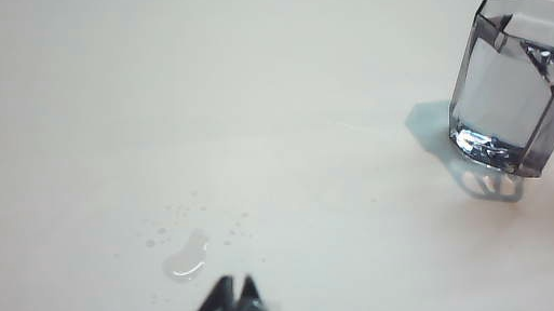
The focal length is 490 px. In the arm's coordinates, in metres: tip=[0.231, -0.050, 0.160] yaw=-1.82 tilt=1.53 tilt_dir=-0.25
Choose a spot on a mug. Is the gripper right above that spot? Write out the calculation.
Mug: at (522, 84)
Going straight down, the gripper lands: below the image
Gap right in the image ≈ 0.154 m
Gap up in the image ≈ 0.199 m
Image right, in the arm's axes = (cos(yaw), sin(yaw)) = (cos(-1.82), sin(-1.82)) = (-0.247, -0.969)
Image up, in the arm's axes = (-sin(yaw), cos(yaw)) = (0.969, -0.247)
Move = gap right × image right + gap up × image up = 0.154 × (-0.247, -0.969) + 0.199 × (0.969, -0.247) = (0.155, -0.198) m
Goal = tip + move = (0.231, -0.050) + (0.155, -0.198) = (0.386, -0.248) m
Distance to move = √(0.155² + (-0.198)²) = 0.251 m
Lined up (within 0.02 m)? 0.251 ≥ 0.02, so no
